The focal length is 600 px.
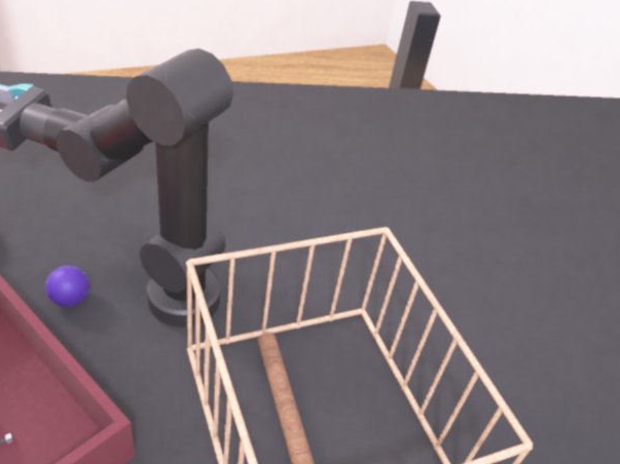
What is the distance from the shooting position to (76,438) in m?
0.699

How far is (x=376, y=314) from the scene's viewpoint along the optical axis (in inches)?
35.66

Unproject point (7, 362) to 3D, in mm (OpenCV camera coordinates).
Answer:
(-384, 166, 761)

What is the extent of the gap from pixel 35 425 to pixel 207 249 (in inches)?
11.40

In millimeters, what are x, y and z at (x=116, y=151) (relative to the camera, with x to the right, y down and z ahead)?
(-246, -103, 764)

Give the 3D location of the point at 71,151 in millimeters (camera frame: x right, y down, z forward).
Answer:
(-318, -107, 799)

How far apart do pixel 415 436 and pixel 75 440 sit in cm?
41.3

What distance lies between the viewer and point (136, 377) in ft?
2.536

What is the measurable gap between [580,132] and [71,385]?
1.230 meters

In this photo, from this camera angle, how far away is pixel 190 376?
78.4cm

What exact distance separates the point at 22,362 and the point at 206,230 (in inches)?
11.30

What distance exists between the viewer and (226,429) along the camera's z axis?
2.037 ft

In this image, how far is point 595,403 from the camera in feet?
2.741

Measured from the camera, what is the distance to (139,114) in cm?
63.7

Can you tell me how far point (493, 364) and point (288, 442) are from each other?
33.3 cm

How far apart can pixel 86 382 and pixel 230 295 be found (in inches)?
7.70

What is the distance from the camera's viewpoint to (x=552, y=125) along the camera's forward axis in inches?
55.84

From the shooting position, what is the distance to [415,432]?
766 mm
